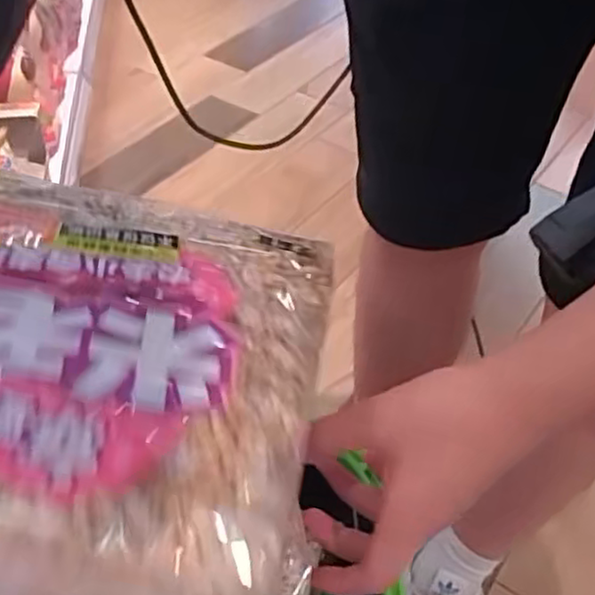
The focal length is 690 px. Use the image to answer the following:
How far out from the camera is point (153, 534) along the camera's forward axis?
7.42 inches

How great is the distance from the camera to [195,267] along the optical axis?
0.31 m

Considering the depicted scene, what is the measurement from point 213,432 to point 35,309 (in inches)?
3.47

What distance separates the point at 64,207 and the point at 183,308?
0.354 feet

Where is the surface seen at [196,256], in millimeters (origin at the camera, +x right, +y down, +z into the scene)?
(-48, -17, 322)

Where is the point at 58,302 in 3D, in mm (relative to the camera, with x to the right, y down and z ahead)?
(-94, 3, 263)

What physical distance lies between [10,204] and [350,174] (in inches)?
44.87

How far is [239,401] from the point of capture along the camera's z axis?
0.789ft

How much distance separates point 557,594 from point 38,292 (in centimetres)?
85.5

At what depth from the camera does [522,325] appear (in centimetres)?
130.8

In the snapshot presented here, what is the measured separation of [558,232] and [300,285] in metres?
0.13

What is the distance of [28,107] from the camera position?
44.35 inches

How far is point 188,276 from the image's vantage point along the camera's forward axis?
30.1 cm

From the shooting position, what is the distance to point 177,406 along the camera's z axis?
23.1 centimetres

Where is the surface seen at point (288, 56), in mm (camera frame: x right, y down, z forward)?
(-40, -653, 2014)

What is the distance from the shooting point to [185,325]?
269 millimetres

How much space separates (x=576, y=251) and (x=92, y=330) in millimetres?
229

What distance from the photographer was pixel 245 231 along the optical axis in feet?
1.15
